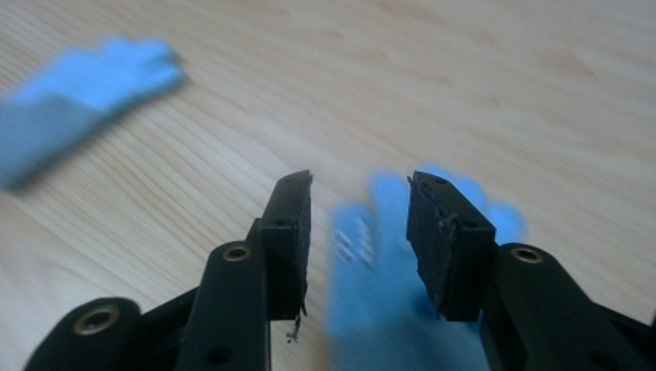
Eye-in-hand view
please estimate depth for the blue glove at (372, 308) 13.6 centimetres
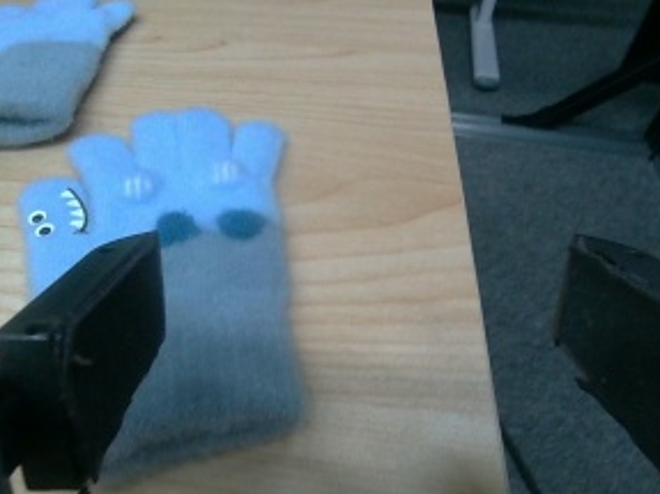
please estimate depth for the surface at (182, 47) 24.1 centimetres
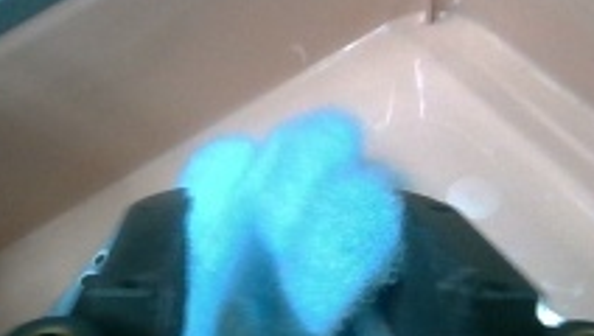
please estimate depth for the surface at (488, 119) 22.1 centimetres
